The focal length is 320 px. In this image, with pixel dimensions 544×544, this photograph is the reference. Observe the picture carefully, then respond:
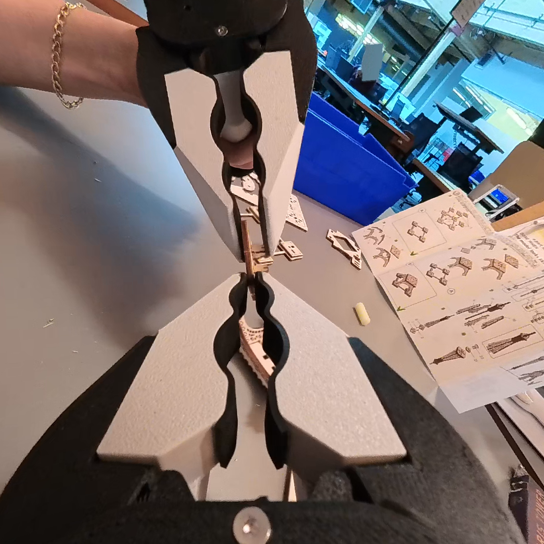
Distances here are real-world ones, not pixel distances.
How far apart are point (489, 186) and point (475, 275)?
6.122 ft

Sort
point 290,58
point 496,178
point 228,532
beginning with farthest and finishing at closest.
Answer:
point 496,178, point 290,58, point 228,532

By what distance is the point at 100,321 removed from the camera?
0.18 metres

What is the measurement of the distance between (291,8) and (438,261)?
1.168ft

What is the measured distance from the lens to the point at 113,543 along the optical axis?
0.04 meters

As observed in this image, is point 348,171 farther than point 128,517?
Yes

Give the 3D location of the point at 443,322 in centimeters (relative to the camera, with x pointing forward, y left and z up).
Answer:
(38.5, -20.0, -6.2)

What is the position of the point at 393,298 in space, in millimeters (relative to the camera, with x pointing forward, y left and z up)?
(427, -157, -38)

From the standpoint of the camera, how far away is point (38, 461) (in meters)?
0.06

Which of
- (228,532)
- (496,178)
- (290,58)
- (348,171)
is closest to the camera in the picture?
(228,532)

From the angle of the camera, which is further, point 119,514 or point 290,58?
point 290,58

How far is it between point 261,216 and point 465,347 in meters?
0.31

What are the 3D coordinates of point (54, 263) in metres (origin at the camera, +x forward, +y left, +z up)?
(0.186, 0.131, 0.004)

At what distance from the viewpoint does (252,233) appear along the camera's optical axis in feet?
1.07

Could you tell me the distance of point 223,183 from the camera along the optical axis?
154 mm

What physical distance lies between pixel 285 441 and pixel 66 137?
32.0 cm

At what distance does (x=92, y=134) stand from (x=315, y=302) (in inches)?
10.54

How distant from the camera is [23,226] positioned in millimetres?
193

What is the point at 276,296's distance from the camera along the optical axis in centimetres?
11.3

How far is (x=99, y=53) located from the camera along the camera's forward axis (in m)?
0.24

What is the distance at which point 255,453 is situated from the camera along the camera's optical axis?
0.17 m
